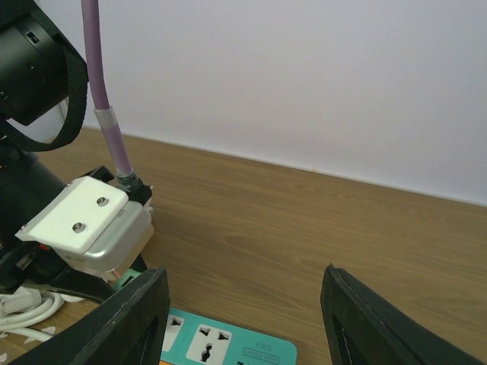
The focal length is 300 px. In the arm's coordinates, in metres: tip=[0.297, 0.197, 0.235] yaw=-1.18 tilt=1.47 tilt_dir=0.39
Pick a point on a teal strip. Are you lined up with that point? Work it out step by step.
Teal strip: at (227, 344)
Spot straight below the gripper: below the image
Offset right in the image: about -0.018 m
Offset up in the image: about 0.088 m
Image right, in the arm's axes = (cos(yaw), sin(yaw)) = (cos(-1.18), sin(-1.18)) = (0.381, -0.925)
Image up, in the arm's axes = (-sin(yaw), cos(yaw)) = (0.925, 0.381)
Move = offset right * image right + offset up * image up = -0.018 * (0.381, -0.925) + 0.088 * (0.925, 0.381) = (0.075, 0.050) m
Goal = tip + move = (0.297, 0.197) + (0.075, 0.050) = (0.372, 0.247) m
Distance to move = sqrt(0.075^2 + 0.050^2) = 0.090 m
Lined up (within 0.02 m)? 0.090 >= 0.02, so no
